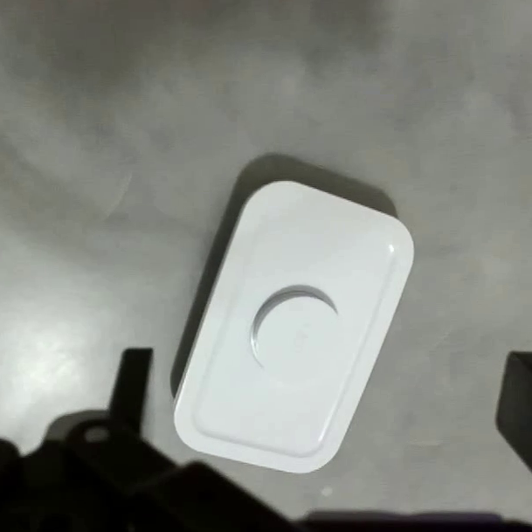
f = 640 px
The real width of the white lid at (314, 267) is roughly 10.5 centimetres.
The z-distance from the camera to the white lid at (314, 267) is 35.5 centimetres.
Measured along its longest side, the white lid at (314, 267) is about 16.0 centimetres.
